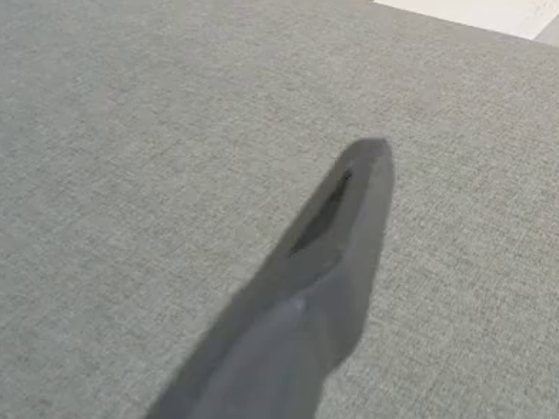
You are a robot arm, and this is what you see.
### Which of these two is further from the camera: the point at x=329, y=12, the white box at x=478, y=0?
the white box at x=478, y=0

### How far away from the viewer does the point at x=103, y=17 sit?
roughly 42 centimeters

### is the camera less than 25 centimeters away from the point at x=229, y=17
no

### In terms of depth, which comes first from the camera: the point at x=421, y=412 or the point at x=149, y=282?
the point at x=421, y=412

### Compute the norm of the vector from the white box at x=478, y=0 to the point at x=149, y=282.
roughly 69 centimeters

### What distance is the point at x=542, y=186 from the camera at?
roughly 25 centimeters

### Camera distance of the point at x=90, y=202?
roughly 29 centimeters

